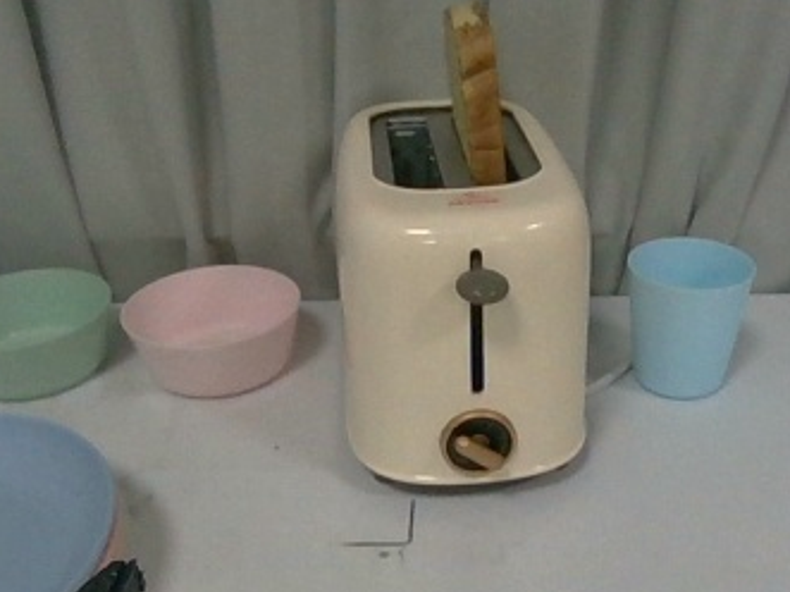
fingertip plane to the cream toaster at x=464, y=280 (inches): 13
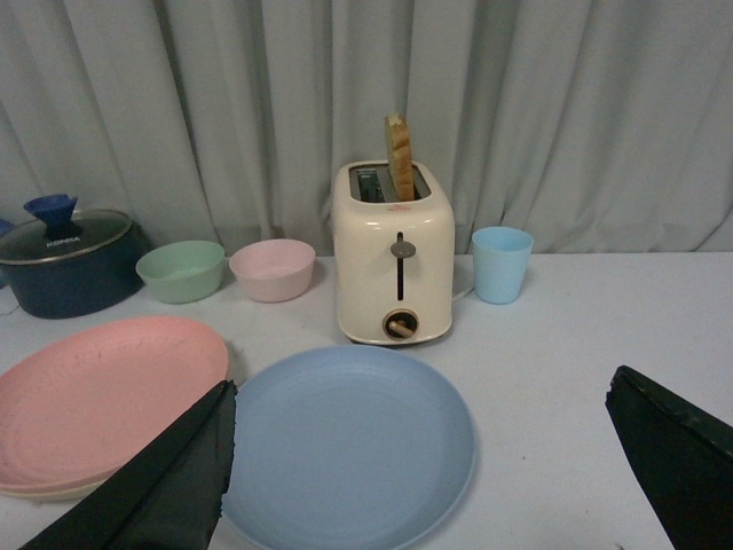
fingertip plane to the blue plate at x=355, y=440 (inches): 8
